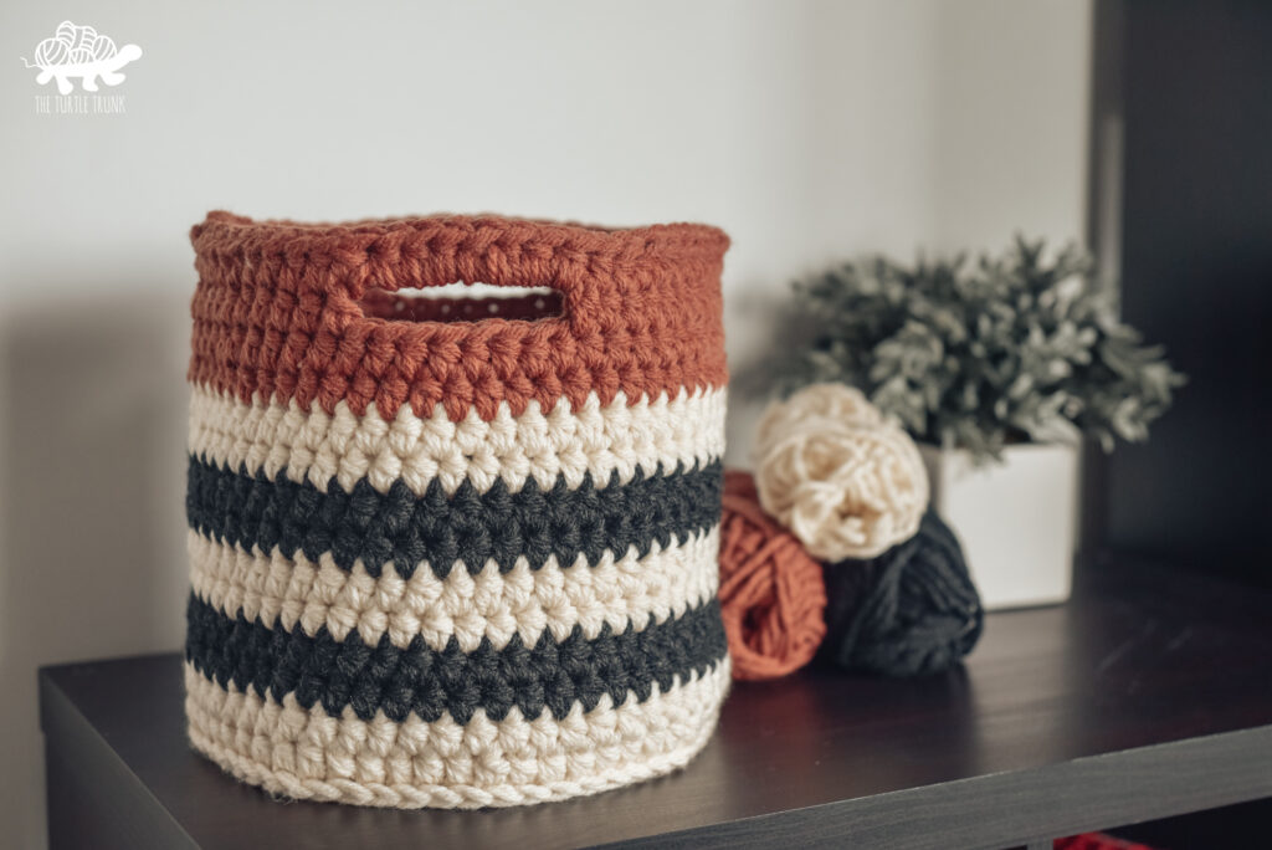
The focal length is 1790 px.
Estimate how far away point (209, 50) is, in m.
0.94
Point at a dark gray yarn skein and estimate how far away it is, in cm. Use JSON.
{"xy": [903, 607], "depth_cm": 92.3}
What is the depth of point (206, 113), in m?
0.94
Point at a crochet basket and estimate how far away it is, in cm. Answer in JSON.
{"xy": [455, 508], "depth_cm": 74.8}
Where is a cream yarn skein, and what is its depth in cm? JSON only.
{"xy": [840, 474], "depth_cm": 90.6}
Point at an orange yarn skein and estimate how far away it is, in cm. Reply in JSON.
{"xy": [765, 587], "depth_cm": 91.2}
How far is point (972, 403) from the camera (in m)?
1.02
